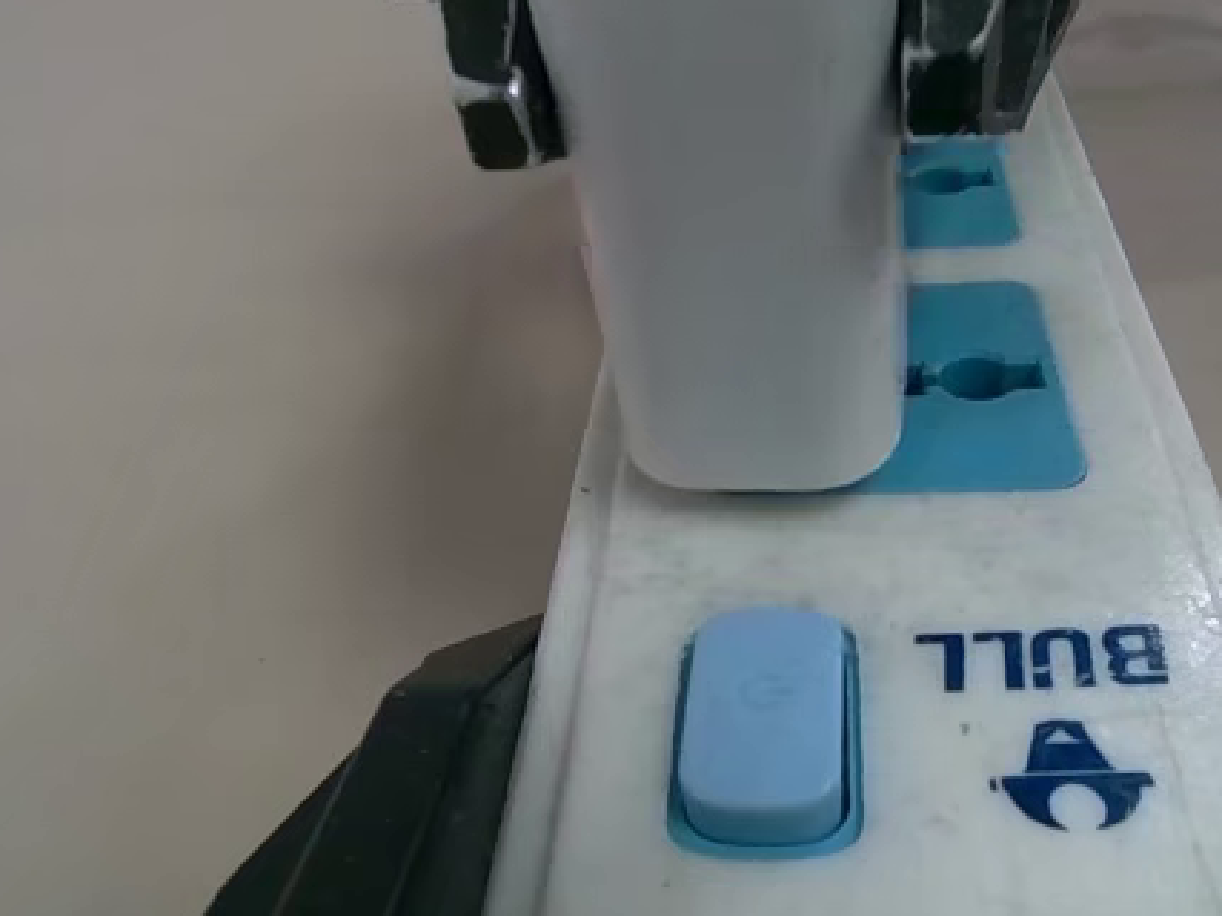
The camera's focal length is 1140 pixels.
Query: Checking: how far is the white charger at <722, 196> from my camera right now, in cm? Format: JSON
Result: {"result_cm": 7.4}
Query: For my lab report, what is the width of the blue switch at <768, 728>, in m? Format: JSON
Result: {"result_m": 0.012}
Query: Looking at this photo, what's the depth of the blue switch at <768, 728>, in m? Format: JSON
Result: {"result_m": 0.075}
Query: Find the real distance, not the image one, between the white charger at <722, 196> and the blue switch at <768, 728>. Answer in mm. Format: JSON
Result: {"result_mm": 35}
